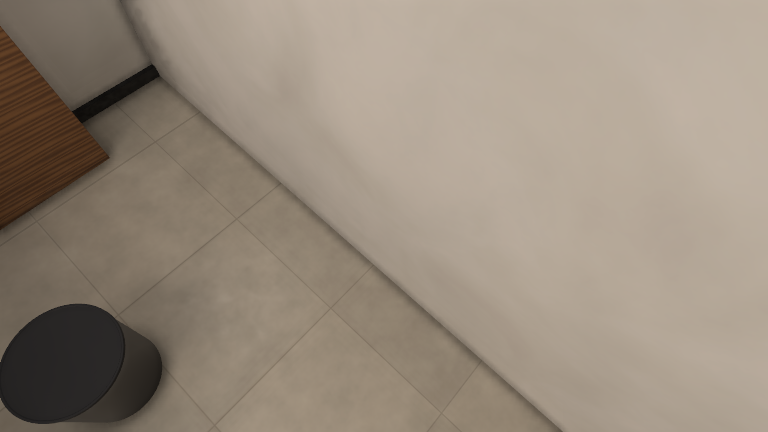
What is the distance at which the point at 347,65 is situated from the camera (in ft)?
2.641

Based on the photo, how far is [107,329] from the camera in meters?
1.057

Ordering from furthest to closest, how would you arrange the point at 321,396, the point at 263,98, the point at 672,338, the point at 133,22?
the point at 133,22, the point at 321,396, the point at 263,98, the point at 672,338

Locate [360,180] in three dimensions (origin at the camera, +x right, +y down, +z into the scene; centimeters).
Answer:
(-5.8, -8.8, 110.1)

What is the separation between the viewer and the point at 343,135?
1.002 metres

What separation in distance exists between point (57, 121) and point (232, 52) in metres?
0.656

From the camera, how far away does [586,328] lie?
0.837 meters

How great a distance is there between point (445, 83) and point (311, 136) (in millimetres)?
545

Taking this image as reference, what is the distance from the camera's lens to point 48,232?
56.81 inches

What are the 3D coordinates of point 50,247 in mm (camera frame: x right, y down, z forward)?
(-1062, 100, 1421)

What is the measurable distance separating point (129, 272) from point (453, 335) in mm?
1036

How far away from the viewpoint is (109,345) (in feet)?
3.418

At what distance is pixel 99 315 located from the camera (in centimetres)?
107.1

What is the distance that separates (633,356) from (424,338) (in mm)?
682

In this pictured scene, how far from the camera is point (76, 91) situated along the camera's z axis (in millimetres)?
1566

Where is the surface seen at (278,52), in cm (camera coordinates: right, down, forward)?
(-22.6, -35.0, 95.4)

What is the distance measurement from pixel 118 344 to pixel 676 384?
1154mm

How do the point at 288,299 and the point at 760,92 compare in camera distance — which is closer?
the point at 760,92

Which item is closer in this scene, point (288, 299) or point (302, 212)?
point (288, 299)

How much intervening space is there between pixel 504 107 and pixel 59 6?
1454 millimetres

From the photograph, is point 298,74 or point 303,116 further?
point 303,116

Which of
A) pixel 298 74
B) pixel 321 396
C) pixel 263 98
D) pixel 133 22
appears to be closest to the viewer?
pixel 298 74

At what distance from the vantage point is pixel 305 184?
141.5 centimetres
